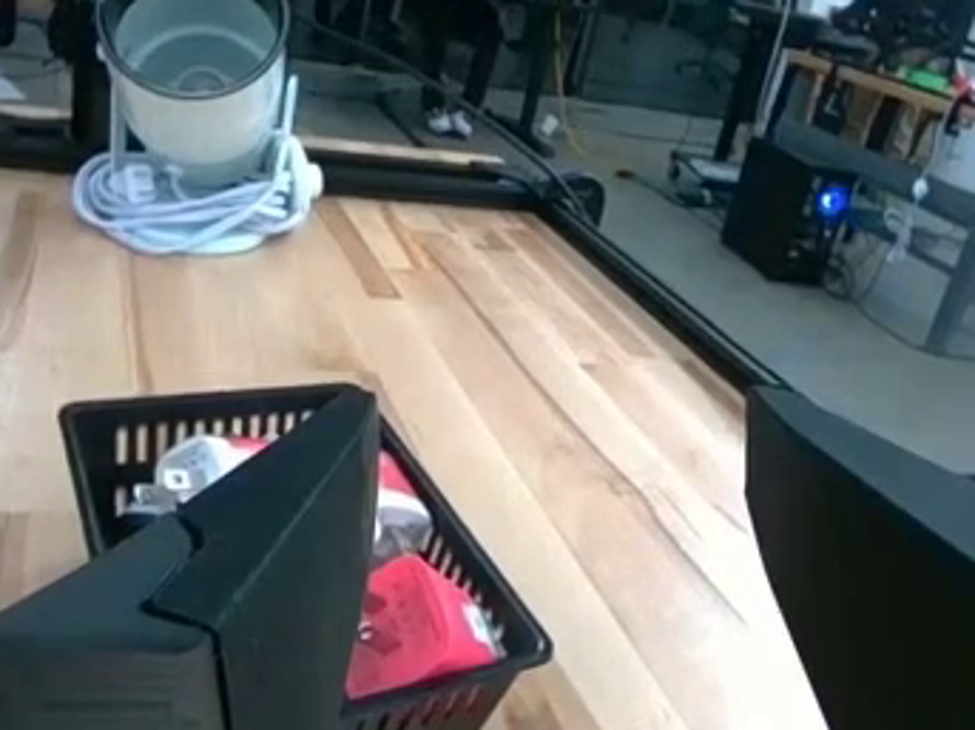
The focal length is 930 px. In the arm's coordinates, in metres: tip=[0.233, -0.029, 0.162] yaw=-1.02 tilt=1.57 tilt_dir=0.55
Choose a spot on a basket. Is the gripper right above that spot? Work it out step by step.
Basket: pixel (413, 728)
Spot straight below the gripper: below the image
Gap right in the image ~ -0.007 m
Gap up in the image ~ 0.101 m
Image right, in the arm's axes = (cos(yaw), sin(yaw)) = (cos(-1.02), sin(-1.02)) = (0.523, -0.852)
Image up, in the arm's axes = (-sin(yaw), cos(yaw)) = (0.852, 0.523)
Move = gap right * image right + gap up * image up = -0.007 * (0.523, -0.852) + 0.101 * (0.852, 0.523) = (0.082, 0.059) m
Goal = tip + move = (0.233, -0.029) + (0.082, 0.059) = (0.315, 0.030) m
Length of the move = sqrt(0.082**2 + 0.059**2) = 0.101 m
Lined up (within 0.02 m)? 0.101 >= 0.02, so no
